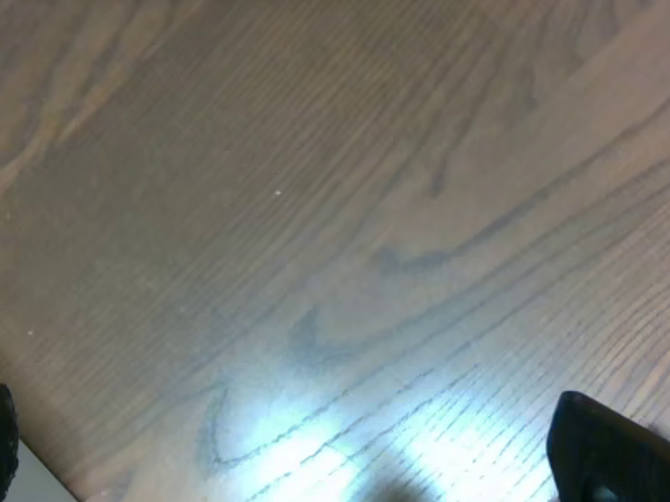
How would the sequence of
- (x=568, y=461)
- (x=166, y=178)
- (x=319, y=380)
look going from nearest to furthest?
(x=568, y=461) < (x=166, y=178) < (x=319, y=380)

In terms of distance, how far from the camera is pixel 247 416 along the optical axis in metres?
0.343

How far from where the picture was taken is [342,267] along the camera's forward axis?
1.102ft

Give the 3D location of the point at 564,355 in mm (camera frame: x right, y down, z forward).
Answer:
(142, 65, 353)

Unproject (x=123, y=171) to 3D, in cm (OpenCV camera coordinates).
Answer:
(-13.0, -4.9, 31.9)

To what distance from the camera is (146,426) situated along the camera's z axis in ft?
1.114

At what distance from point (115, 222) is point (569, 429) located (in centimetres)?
29.1

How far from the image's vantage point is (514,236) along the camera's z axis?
341mm

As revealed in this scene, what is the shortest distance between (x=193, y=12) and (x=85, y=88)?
0.080 meters

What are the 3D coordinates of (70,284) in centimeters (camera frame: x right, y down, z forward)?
(-16.7, 2.1, 32.5)

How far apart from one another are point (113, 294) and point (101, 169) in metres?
0.078

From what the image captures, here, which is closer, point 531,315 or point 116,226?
point 116,226

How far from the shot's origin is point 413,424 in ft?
1.153

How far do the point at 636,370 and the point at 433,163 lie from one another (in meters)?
0.183

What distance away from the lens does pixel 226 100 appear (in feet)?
1.043

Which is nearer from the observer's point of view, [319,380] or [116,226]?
[116,226]

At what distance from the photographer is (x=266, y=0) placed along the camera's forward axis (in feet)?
1.025

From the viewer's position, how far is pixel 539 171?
33.7 centimetres

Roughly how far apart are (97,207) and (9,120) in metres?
0.076

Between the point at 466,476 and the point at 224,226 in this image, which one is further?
the point at 466,476

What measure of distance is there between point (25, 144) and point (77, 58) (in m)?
0.062

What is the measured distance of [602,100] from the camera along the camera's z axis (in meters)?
0.335

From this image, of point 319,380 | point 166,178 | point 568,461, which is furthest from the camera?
point 319,380
